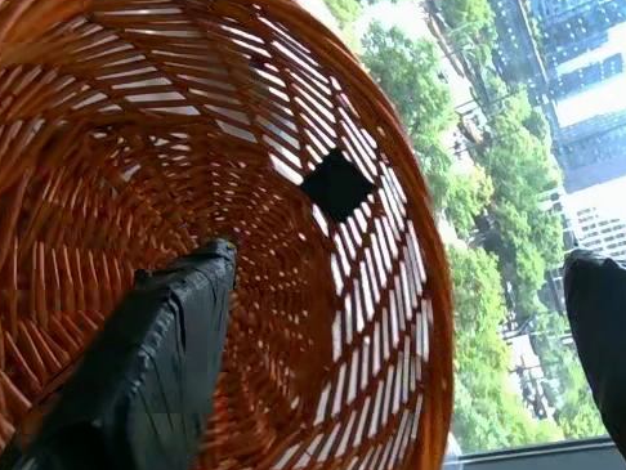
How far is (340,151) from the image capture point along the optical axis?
259 millimetres

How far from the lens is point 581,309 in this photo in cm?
9.4

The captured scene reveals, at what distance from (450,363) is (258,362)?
0.330 feet

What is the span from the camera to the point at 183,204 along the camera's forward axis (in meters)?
0.259

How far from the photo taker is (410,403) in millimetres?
246

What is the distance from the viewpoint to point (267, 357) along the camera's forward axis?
276mm

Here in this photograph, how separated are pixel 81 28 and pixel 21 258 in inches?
3.41

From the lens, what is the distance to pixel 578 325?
0.096m

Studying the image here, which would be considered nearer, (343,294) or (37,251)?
(37,251)

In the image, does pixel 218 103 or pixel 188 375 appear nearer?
pixel 188 375

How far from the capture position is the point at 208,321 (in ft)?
0.287

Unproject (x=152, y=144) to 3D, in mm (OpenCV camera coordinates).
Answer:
(-75, -42, 241)

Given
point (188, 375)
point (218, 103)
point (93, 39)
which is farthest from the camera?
point (218, 103)

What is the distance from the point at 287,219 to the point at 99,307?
110 mm

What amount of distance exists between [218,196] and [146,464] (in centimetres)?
21.0

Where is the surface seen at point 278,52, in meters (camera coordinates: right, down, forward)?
(-0.015, -0.083, 0.231)

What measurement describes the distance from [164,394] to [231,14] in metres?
0.183

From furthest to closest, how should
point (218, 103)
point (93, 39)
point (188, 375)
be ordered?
point (218, 103) > point (93, 39) > point (188, 375)

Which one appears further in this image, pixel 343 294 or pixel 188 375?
pixel 343 294

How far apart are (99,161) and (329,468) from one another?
0.562ft

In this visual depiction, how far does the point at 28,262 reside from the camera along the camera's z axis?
0.196 m

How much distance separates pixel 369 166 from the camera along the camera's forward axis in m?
0.260

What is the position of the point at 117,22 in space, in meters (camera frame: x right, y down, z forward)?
(-0.072, -0.079, 0.190)
